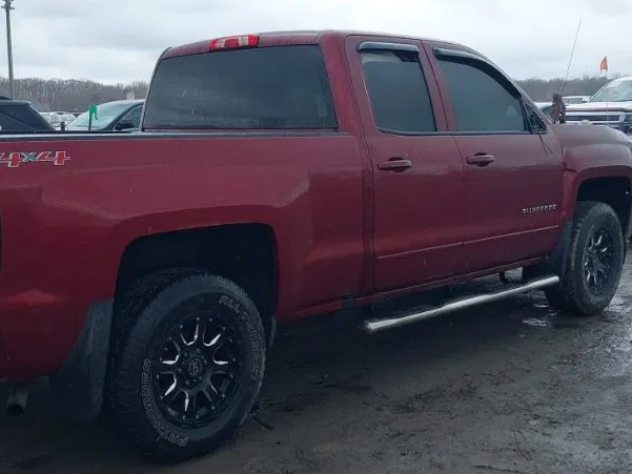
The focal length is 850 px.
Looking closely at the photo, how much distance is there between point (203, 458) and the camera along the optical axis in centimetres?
400

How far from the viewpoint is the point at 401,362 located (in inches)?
222

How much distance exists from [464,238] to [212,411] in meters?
2.13

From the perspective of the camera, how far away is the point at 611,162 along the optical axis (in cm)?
676

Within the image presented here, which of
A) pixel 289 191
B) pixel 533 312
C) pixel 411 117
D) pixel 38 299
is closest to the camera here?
pixel 38 299

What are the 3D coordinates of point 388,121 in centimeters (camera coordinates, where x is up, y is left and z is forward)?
(66, -41, 492)

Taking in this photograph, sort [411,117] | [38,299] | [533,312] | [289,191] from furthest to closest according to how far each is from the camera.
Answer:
1. [533,312]
2. [411,117]
3. [289,191]
4. [38,299]

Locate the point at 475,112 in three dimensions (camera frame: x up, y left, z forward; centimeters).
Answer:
(81, -104, 570)

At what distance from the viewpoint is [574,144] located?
644cm

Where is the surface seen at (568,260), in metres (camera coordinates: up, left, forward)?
(-0.17, -1.86, 6.45)

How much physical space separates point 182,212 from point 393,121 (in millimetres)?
1690

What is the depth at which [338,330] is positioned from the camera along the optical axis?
6.40 metres

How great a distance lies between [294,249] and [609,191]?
3753mm

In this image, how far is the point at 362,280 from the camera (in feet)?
15.5

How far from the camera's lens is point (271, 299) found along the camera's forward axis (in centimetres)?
436

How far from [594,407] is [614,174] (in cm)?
261

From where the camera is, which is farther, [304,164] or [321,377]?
[321,377]

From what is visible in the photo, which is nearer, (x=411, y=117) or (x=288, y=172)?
(x=288, y=172)

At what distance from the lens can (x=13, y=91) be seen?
3876cm

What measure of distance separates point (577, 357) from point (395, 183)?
1.92m

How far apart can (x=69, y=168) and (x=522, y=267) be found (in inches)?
148

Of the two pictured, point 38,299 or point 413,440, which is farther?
point 413,440

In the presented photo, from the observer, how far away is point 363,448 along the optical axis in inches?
164
